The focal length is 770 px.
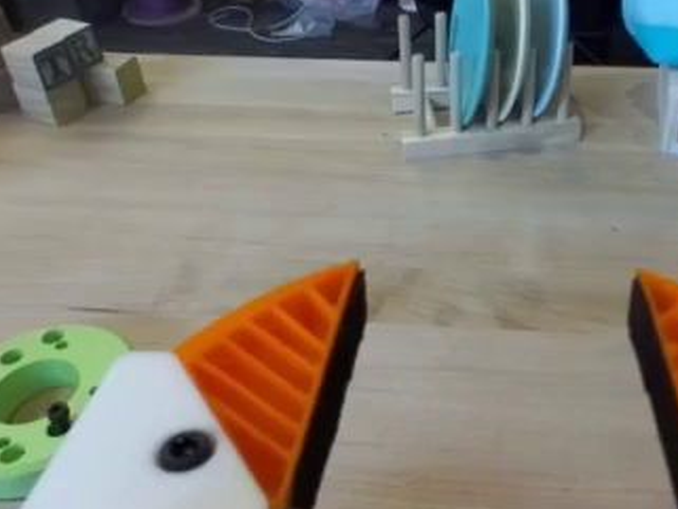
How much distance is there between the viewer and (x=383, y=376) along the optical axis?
386 millimetres

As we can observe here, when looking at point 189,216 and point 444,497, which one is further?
point 189,216

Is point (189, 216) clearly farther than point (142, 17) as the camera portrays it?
No

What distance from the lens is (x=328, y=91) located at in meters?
0.63

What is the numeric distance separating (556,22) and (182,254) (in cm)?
27.0

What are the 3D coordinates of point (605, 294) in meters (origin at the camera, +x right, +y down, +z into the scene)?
(0.146, 0.022, 0.410)

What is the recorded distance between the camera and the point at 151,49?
3092mm

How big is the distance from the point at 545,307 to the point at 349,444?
0.431ft

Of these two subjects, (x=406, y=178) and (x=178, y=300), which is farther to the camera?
(x=406, y=178)

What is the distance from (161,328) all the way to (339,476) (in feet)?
0.46

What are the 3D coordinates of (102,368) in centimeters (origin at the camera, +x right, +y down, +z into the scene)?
(-10.8, 5.3, 39.0)

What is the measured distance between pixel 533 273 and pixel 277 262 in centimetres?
14.9

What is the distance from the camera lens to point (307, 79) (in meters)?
0.65

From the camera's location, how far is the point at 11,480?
0.35 meters

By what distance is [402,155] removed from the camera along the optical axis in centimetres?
54.6

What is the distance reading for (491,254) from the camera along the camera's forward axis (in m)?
0.45

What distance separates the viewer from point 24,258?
50.1 cm
